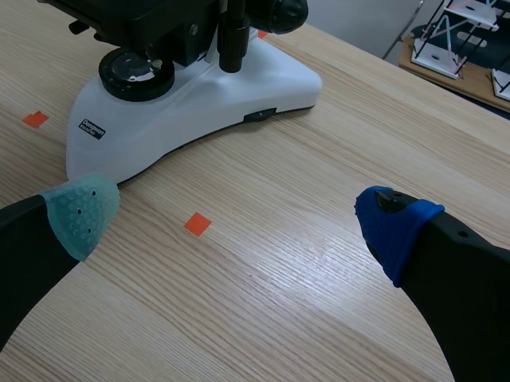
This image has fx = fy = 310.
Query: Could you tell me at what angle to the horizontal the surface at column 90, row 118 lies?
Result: 23°.
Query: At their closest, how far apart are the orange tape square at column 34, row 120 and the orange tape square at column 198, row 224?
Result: 0.197 m.
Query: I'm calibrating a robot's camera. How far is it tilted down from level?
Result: 59°.
